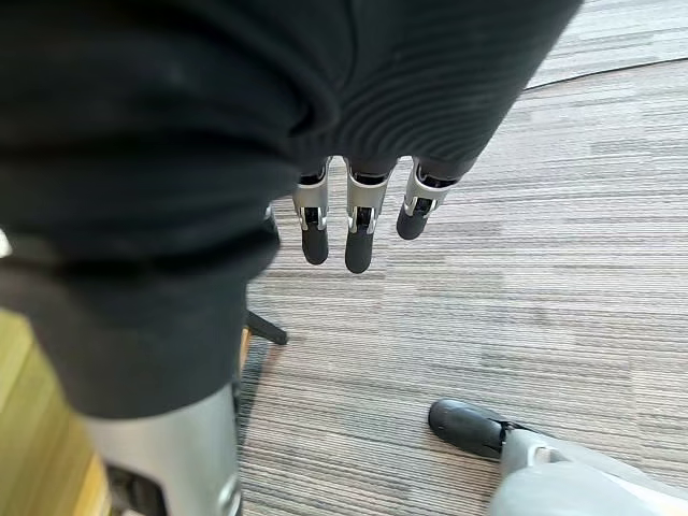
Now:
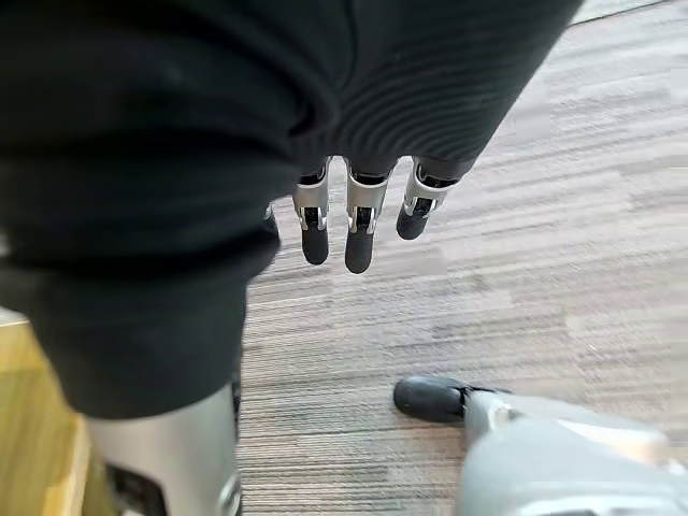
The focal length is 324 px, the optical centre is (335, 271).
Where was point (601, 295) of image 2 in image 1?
[676, 353]
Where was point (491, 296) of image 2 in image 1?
[552, 332]
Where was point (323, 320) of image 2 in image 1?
[368, 325]
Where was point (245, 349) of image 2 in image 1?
[288, 339]
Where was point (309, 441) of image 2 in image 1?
[335, 440]
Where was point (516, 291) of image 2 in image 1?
[580, 333]
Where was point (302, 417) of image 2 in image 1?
[333, 415]
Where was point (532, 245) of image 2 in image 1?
[606, 287]
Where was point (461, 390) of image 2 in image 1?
[502, 424]
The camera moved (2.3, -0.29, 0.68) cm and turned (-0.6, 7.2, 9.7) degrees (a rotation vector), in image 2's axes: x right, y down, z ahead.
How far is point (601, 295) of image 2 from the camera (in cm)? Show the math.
Same point in image 1: (676, 353)
Lens distortion: too large to triangulate
Depth by eye ≈ 49.8 cm
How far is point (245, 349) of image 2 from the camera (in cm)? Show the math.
Same point in image 1: (288, 339)
Lens distortion: small
Corrected for the turn = (288, 339) rotated by (0.6, -7.2, -9.7) degrees = (258, 348)
Parallax in x = 258 − 245 = 13 px
Pixels from centre = 258 − 335 = -77 px
Depth = (focal length × move right − pixels from centre × move ahead) / parallax = (324 × 2.3 − (-77) × 0.68) / 13 = (745.2 − (-52.36)) / 13 = 797.56 / 13 = 61.4 cm
